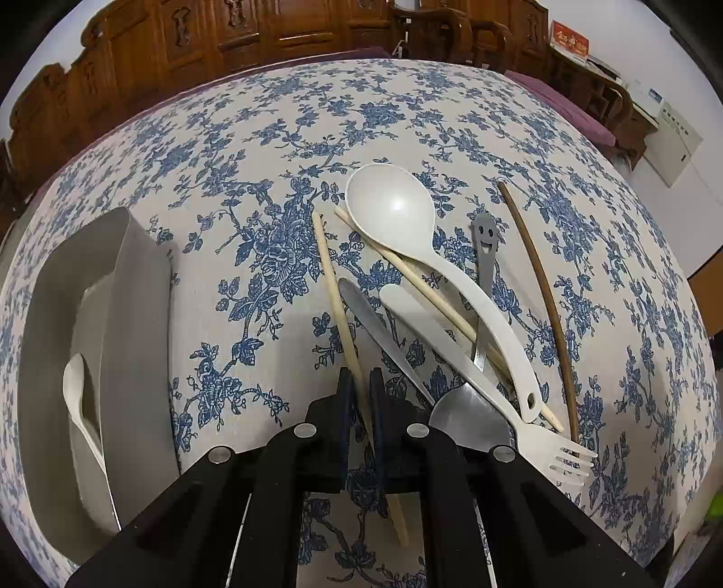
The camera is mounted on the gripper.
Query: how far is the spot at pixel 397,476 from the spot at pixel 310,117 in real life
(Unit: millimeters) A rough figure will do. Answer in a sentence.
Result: The actual distance between the spot at pixel 310,117 and the spot at pixel 397,476 is close to 306 mm.
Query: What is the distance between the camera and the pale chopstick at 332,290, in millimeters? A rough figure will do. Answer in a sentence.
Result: Relative to the camera, the pale chopstick at 332,290 sits at a depth of 151 mm.
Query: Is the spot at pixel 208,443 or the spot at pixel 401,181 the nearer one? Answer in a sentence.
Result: In this photo, of the spot at pixel 208,443 and the spot at pixel 401,181, the one closer to the camera is the spot at pixel 208,443.
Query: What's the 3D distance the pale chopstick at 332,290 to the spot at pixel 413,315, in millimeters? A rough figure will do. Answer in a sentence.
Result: Measured in 3D, the distance from the pale chopstick at 332,290 to the spot at pixel 413,315 is 46 mm.
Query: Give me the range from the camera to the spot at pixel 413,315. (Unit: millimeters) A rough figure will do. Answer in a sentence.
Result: The camera is separated from the spot at pixel 413,315 by 138 mm.
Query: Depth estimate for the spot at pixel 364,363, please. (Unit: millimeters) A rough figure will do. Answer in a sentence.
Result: The spot at pixel 364,363 is at a depth of 134 mm.
